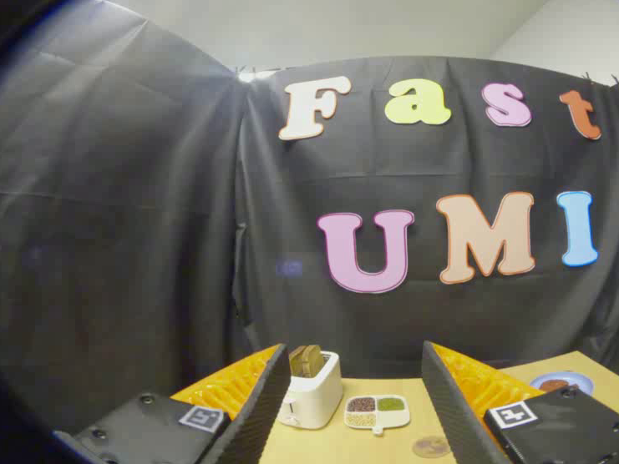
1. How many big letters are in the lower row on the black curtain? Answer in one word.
Three
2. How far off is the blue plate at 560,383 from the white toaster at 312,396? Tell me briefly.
My estimate is 65.1cm.
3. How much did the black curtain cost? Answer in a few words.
I can't tell from the photo.
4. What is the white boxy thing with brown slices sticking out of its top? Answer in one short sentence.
It is a toaster.
